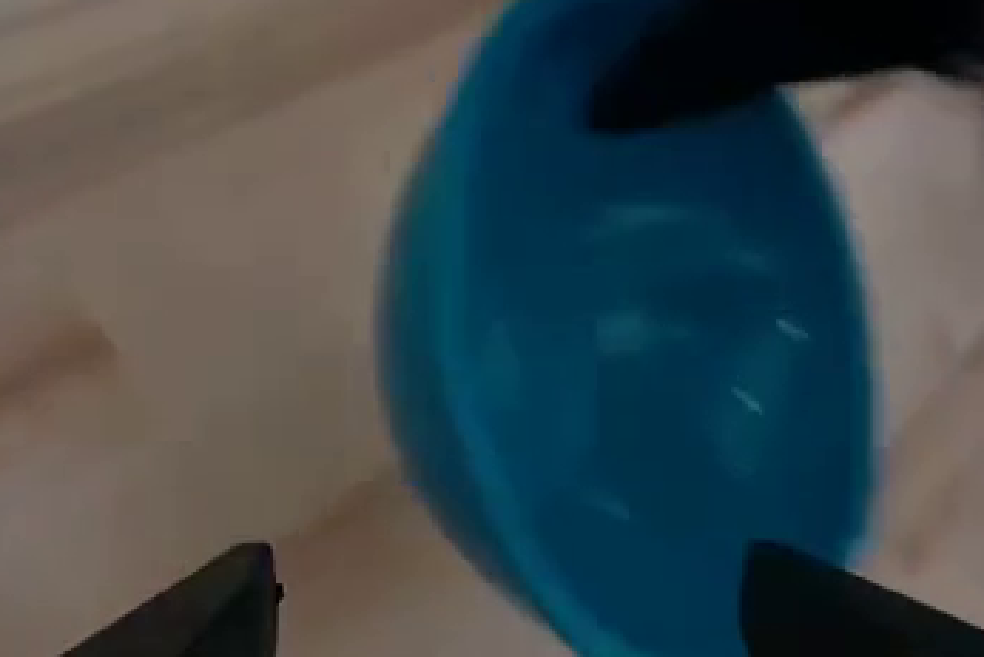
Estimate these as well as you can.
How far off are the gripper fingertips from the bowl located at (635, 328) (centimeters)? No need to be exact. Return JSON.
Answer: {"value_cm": 13}
